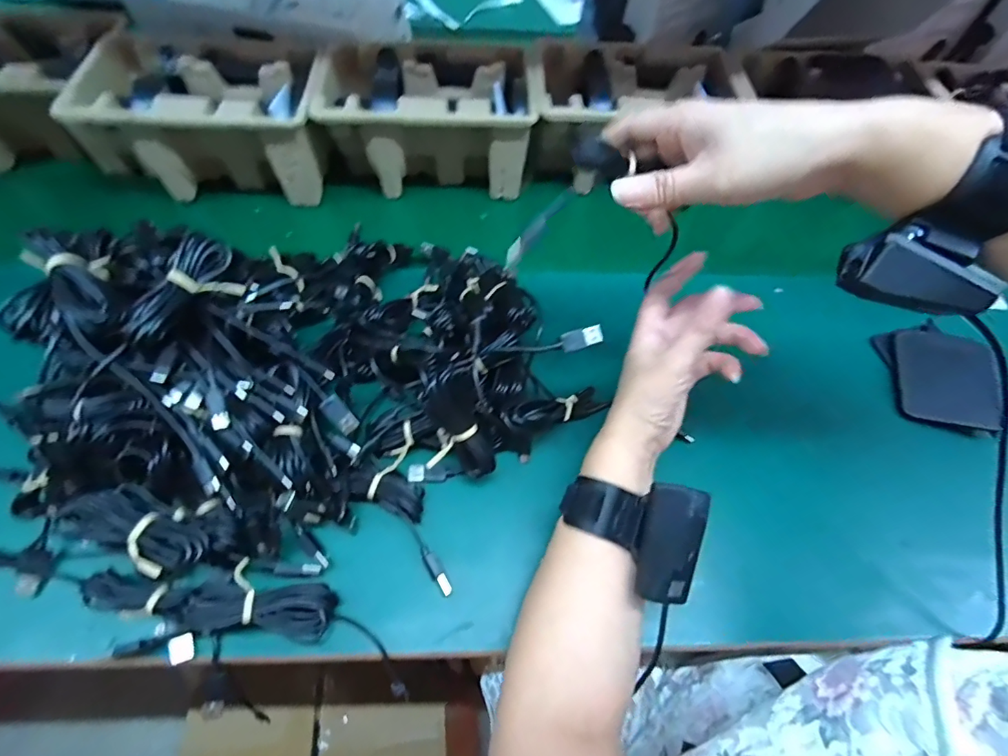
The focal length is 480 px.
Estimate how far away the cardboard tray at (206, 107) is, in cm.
52.3
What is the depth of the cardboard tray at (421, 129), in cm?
54.4
